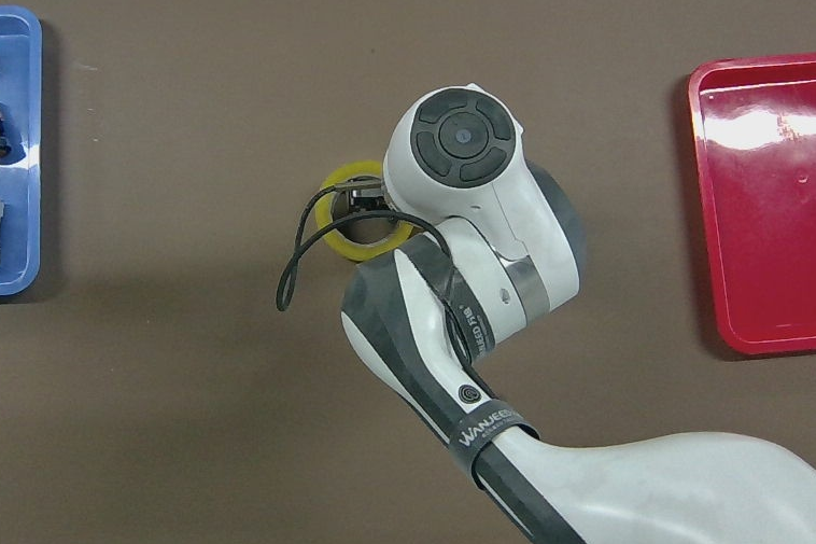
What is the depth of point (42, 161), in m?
0.839
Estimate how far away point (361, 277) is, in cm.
51.7
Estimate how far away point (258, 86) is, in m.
0.876
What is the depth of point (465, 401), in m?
0.453
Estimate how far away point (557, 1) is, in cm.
88.2
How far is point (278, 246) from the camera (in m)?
0.851
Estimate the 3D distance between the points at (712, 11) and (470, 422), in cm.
67.2
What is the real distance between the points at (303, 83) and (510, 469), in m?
0.566
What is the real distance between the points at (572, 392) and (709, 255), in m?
0.217
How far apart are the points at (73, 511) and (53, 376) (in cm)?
14.9
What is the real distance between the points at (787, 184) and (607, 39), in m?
0.266
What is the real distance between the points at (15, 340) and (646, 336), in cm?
71.9
